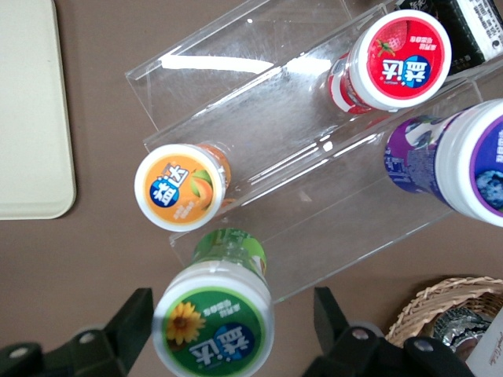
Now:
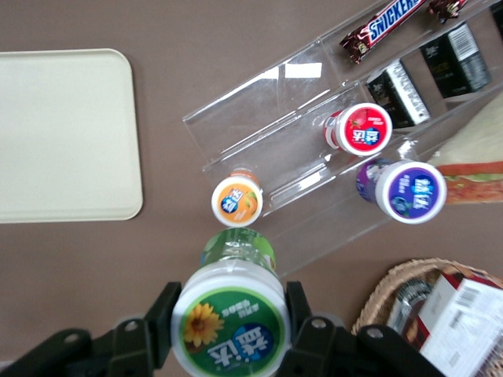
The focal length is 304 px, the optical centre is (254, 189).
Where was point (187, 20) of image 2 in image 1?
out of view
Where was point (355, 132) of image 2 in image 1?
[386, 63]
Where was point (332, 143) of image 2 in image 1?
[342, 100]
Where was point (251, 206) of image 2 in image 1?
[203, 196]
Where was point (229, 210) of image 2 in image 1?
[165, 203]
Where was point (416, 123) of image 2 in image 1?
[487, 59]
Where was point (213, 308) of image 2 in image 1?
moved
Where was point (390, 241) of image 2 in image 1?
[417, 251]
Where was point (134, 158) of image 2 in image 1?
[61, 132]
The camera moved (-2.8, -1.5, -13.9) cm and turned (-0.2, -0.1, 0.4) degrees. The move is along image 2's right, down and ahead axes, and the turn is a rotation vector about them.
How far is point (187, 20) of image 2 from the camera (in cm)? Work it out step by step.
In image 1: out of view, so can't triangulate
Depth by eye ≈ 45.5 cm
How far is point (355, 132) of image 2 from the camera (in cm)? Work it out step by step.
In image 1: (386, 63)
Lens distortion: small
Without the rotation = (386, 63) rotated by (0.2, 0.1, -0.4) degrees = (386, 61)
Shift in y = 61 - 132 = -71 px
Pixels from centre = 61 - 189 = -128 px
Depth = (focal length × move down - pixels from centre × move ahead) / shift = (304 × (-1.5) - (-128) × (-13.9)) / (-71) = (-456 - 1779.2) / (-71) = -2235.2 / (-71) = 31.5 cm
